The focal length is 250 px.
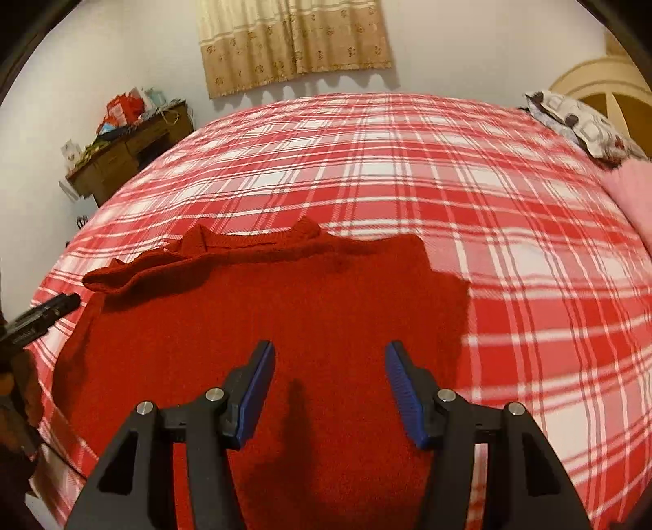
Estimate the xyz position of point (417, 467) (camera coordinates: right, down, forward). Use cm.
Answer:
(5.1, 10.5, 10.6)

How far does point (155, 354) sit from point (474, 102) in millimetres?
1215

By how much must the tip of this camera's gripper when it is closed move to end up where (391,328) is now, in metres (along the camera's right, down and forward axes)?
(0.043, -0.004, 0.034)

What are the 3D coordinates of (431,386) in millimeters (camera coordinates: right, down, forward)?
(38, 38, 80)

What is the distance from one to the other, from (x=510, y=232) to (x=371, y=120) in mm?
452

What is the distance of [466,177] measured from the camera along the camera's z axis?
29.8 cm

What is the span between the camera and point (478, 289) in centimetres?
18.4

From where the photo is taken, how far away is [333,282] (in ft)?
0.648

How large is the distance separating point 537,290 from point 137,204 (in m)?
0.691

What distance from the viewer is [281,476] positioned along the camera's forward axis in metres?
0.111

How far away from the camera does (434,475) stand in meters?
0.045

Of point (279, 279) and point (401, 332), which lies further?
point (279, 279)

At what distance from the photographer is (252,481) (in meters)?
0.110

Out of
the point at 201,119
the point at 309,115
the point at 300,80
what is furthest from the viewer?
the point at 201,119

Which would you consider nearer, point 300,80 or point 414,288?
point 414,288

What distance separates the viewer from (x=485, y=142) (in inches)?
15.14

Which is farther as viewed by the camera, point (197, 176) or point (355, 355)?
point (197, 176)

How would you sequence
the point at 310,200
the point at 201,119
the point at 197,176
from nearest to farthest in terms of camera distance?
1. the point at 310,200
2. the point at 197,176
3. the point at 201,119

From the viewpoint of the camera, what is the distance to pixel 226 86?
1.445 m

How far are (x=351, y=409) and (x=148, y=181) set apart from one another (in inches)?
29.06

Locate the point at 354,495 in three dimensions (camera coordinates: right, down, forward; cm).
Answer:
(1.6, 11.9, 10.0)

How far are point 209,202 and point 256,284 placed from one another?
213mm

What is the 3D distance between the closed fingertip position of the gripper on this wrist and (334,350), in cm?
3.3

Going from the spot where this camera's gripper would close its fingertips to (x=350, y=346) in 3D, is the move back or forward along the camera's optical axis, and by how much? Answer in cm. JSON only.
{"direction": "forward", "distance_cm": 3.1}

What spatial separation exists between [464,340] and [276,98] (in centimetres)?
208.5

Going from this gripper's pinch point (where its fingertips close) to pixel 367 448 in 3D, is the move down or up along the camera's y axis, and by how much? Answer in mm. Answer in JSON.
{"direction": "down", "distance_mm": 59}

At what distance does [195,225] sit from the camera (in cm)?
29.3
